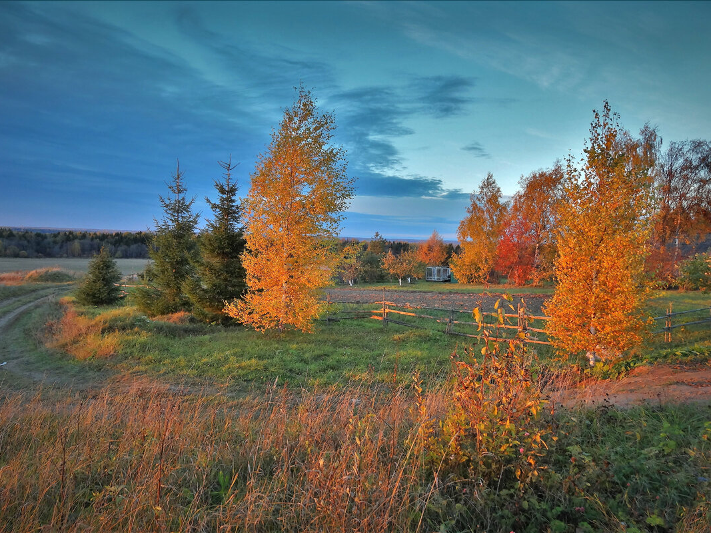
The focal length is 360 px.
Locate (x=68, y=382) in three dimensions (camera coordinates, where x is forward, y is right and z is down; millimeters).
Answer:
(9317, -7266, 2929)

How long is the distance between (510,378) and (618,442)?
7.79 feet

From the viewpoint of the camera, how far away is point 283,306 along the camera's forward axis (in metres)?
13.3

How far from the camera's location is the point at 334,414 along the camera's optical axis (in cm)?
465

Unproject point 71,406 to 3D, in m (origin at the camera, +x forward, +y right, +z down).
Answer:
(6.59, -5.08, 2.50)

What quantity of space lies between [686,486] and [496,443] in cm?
201

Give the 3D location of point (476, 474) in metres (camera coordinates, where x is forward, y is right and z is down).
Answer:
(3.26, 1.09, 1.87)

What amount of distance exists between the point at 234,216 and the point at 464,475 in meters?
16.0

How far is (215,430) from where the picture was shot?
4600mm

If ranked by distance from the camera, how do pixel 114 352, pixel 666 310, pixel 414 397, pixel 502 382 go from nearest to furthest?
pixel 502 382 → pixel 414 397 → pixel 114 352 → pixel 666 310

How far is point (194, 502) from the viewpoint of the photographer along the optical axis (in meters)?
2.96

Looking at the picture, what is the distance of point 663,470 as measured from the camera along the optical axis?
371 centimetres

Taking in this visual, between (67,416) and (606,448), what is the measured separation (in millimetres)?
7152

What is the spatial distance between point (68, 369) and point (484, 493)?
1208 centimetres

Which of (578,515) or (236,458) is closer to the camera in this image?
(578,515)

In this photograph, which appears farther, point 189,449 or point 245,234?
point 245,234

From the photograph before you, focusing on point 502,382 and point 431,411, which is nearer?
point 502,382

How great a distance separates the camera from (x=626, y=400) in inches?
246

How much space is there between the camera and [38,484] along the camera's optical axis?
10.4 ft

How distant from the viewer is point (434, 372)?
9420 millimetres

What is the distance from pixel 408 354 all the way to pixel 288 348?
161 inches

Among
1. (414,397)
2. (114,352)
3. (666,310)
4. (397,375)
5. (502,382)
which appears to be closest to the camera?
(502,382)

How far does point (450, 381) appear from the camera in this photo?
22.9ft
